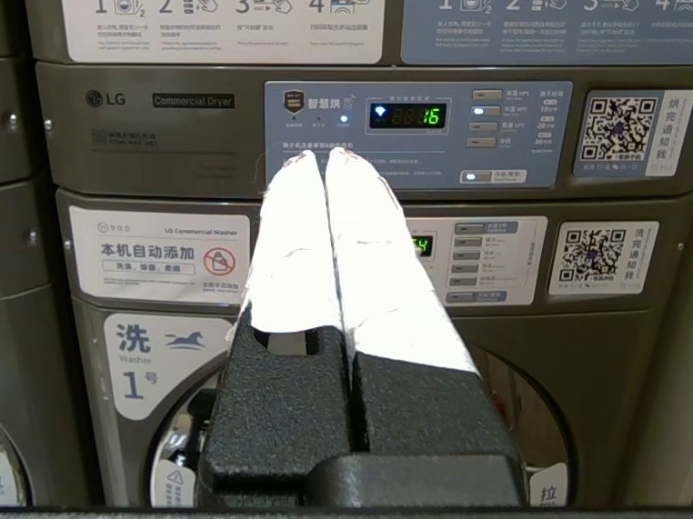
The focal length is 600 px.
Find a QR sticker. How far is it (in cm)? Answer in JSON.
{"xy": [621, 115], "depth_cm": 55.3}
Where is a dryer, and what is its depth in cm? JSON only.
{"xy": [552, 272], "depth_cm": 61.7}
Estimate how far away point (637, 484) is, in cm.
82.6
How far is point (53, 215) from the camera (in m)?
0.68
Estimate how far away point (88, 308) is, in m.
0.66
